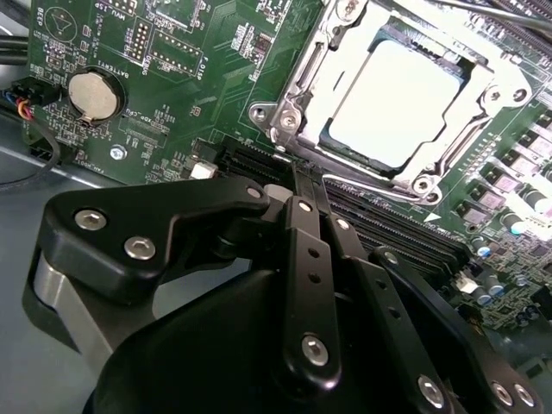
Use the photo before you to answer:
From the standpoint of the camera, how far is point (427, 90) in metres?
0.134

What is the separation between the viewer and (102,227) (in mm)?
72

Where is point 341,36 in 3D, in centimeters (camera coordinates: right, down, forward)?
(2.5, -6.3, 12.7)

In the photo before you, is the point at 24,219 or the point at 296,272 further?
the point at 24,219

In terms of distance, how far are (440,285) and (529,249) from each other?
52mm

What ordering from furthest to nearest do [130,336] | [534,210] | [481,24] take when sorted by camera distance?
[534,210] > [481,24] > [130,336]

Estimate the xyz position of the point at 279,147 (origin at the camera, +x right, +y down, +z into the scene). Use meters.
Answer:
(0.002, -0.026, 0.152)

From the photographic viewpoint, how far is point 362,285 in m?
0.092

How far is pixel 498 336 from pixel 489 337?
1.1cm

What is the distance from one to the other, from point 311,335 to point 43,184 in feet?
0.469

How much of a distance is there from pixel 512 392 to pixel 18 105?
18.2 centimetres

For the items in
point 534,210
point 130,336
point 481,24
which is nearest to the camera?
point 130,336

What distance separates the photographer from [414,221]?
177 mm

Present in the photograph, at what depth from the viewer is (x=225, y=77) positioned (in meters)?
0.142

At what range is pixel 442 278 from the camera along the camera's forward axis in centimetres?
18.7

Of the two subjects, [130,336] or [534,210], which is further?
[534,210]

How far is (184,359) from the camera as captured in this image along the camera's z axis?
0.197ft

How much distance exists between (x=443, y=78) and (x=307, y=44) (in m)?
0.055

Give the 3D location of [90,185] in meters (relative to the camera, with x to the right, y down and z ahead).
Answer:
(-0.089, -0.010, 0.164)

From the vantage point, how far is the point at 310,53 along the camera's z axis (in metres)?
0.131

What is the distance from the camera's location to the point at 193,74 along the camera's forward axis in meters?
0.141

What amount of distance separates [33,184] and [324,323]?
143 mm
